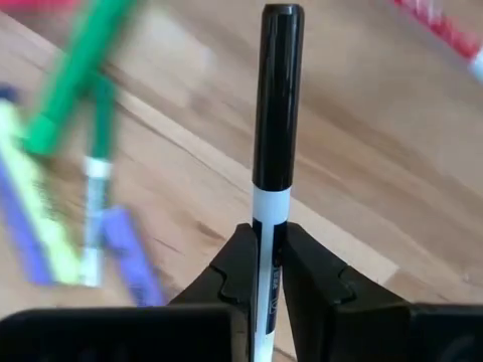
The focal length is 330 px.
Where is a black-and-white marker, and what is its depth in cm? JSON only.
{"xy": [284, 16], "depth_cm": 7.6}
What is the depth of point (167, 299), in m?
0.220
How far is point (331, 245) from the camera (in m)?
0.185
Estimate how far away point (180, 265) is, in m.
0.211
